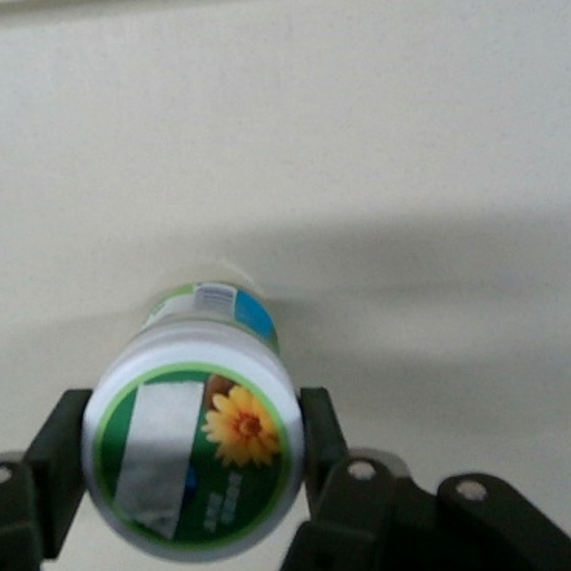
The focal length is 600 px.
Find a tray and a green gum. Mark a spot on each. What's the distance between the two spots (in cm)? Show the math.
Tray: pixel (476, 145), depth ≈ 21.6 cm
Green gum: pixel (196, 451), depth ≈ 13.1 cm
Offset in the image plane ≈ 12.3 cm
Depth offset = 21.6 - 13.1 = 8.5 cm
Distance = √(offset in the image plane² + depth offset²) = √(12.3² + 8.5²) = 15.0 cm
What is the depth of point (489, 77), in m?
0.213
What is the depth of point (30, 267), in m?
0.225
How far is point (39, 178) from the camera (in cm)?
22.1
